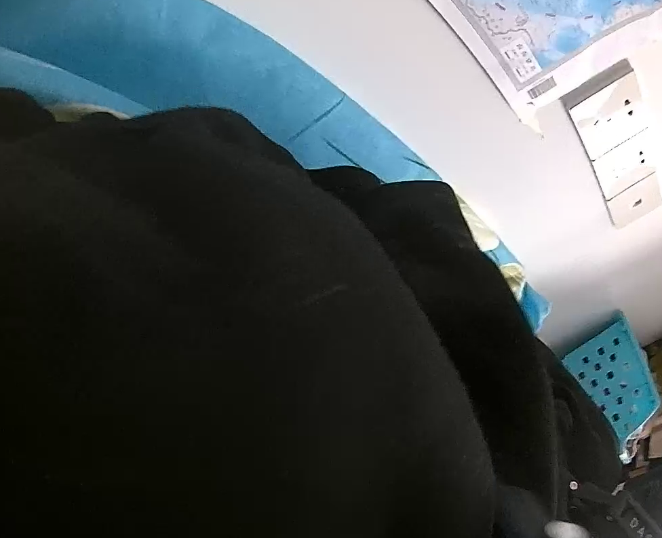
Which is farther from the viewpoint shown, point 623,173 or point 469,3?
point 623,173

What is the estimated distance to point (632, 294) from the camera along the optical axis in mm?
641

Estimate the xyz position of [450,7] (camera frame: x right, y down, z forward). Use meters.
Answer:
(0.080, -0.176, 0.229)

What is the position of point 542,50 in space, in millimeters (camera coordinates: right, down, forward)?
(162, -172, 257)

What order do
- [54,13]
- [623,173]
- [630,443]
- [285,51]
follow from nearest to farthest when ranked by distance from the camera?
1. [54,13]
2. [285,51]
3. [623,173]
4. [630,443]

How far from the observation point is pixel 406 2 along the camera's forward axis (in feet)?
0.74

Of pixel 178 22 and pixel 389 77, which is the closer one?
pixel 178 22

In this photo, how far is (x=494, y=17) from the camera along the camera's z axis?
9.26 inches

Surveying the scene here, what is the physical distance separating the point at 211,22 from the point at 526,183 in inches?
12.63

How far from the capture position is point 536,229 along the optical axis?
0.45 metres

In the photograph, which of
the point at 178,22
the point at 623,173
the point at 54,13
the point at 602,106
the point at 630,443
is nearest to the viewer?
the point at 54,13

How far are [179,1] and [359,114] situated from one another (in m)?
0.15

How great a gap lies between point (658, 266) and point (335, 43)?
26.57 inches

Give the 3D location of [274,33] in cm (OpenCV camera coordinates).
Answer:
(-3.2, -14.9, 22.9)

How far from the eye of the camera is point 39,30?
0.15 meters

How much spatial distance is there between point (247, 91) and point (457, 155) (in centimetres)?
19.0

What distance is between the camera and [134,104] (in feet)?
0.54

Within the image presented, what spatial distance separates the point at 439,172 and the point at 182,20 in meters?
0.24

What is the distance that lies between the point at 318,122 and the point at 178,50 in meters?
0.11

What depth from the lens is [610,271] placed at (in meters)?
0.56

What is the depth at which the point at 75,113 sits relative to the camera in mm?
135

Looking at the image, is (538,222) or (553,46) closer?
(553,46)

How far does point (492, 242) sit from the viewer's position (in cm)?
43.4
